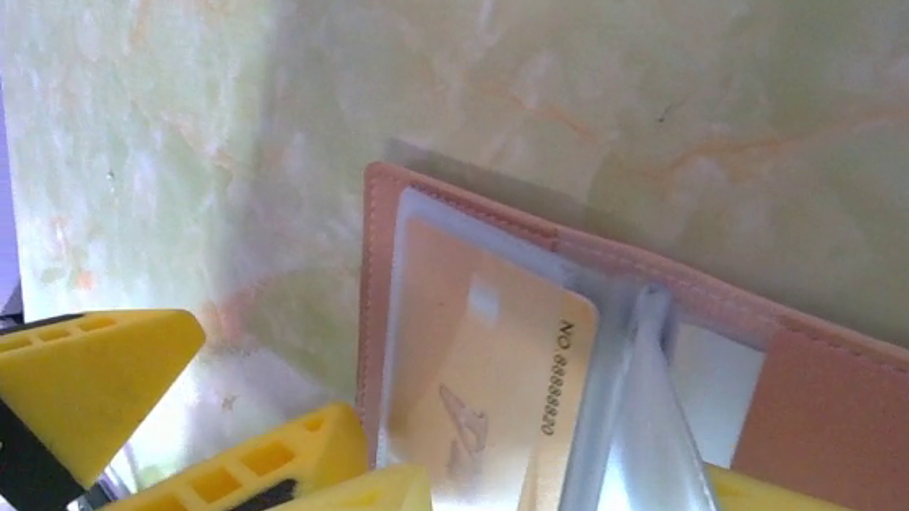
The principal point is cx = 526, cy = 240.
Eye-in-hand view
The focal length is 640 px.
Starting at the gripper's fingertips, how far do you go along each camera axis (x right, y down, z forward) to get to the gold card? Answer in inches as x, y, z.
(-0.3, -0.6, 1.7)
Give the position of the wallet in the camera frame (x right, y down, z forward), in inches.
(2.0, 1.1, 3.7)
